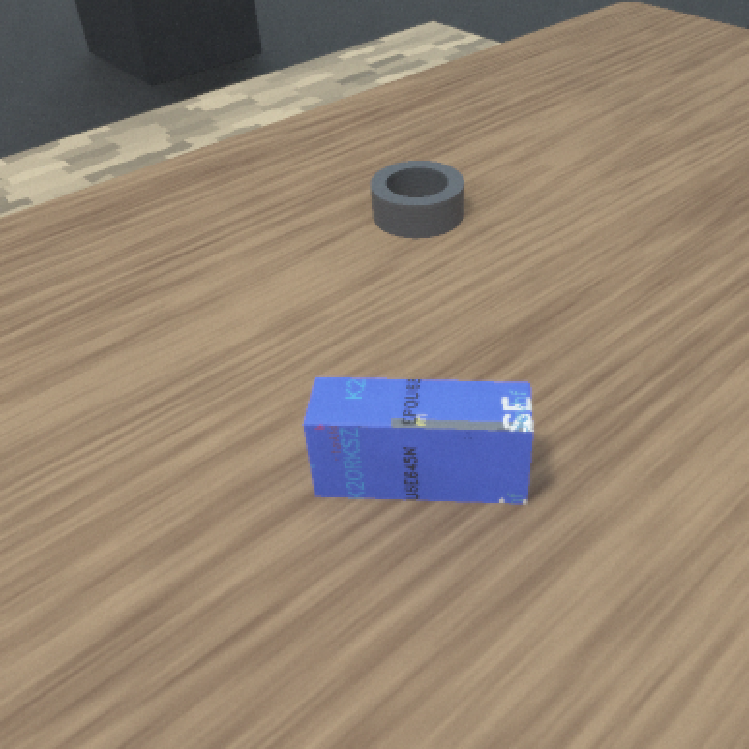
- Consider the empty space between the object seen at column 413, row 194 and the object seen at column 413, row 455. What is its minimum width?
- 0.14 m
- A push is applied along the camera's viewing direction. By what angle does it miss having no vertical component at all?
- 42°
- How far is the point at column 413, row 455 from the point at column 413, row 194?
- 0.20 m
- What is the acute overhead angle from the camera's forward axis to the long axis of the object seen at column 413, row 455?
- 80°
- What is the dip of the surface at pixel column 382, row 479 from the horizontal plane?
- 90°
